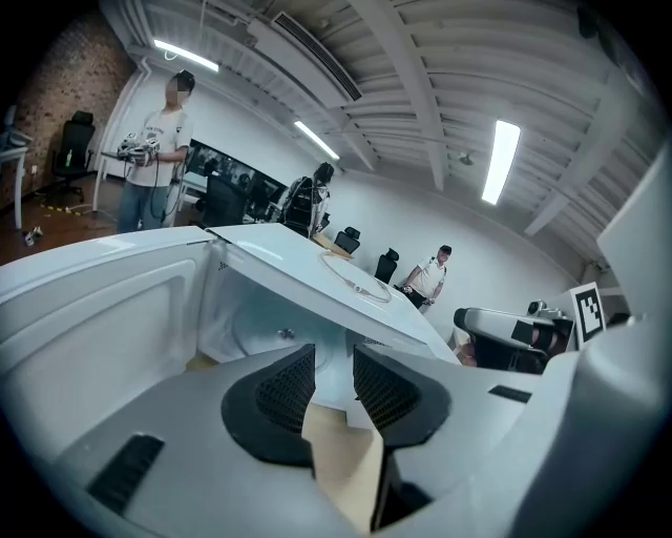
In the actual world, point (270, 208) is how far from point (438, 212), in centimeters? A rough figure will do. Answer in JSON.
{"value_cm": 404}
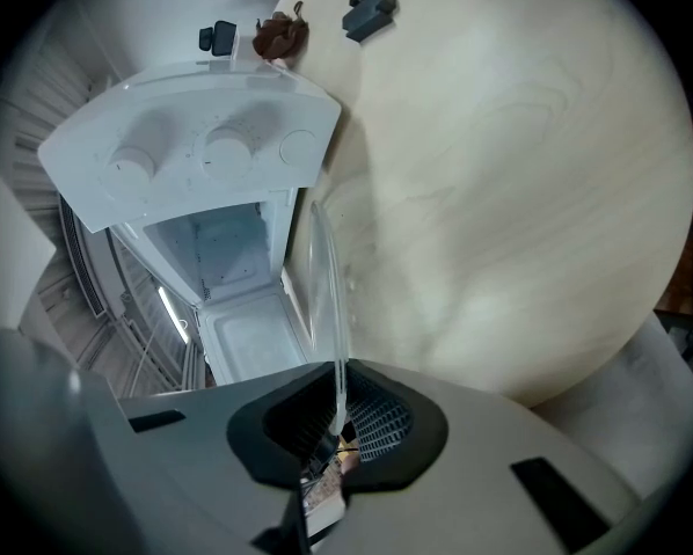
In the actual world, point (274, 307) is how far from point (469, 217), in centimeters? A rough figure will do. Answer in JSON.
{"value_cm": 45}
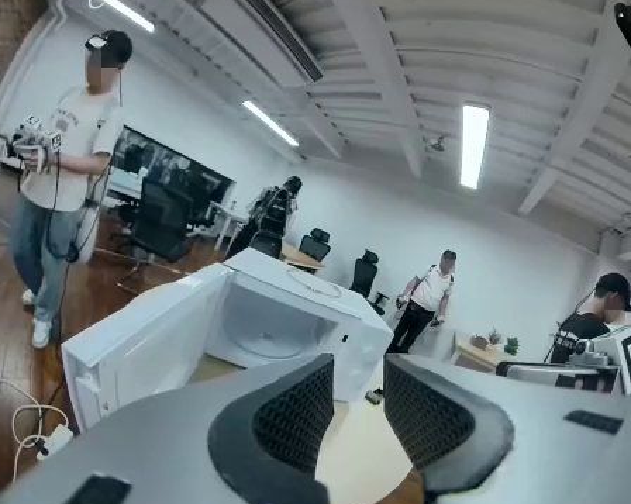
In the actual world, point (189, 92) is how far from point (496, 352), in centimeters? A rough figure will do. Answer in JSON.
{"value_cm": 605}
